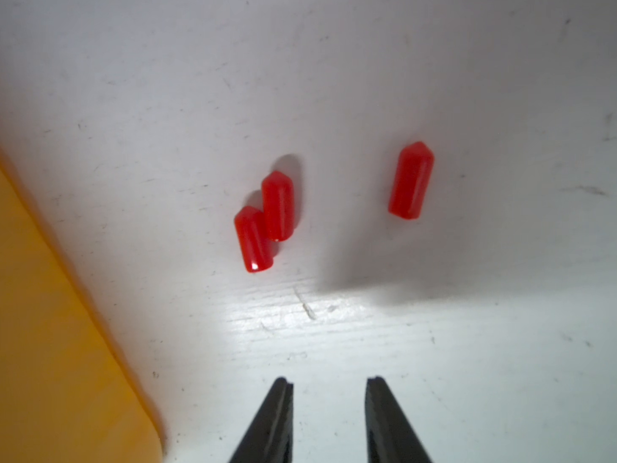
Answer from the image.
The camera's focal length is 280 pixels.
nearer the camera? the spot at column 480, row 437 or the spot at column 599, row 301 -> spot at column 599, row 301
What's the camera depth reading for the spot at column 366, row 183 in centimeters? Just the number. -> 10.7
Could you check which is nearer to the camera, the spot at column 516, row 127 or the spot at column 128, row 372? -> spot at column 516, row 127
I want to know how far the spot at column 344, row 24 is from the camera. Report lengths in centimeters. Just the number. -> 9.4
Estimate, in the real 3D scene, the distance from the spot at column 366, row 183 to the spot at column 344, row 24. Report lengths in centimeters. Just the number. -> 5.0
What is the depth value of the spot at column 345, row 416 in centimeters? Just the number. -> 13.9
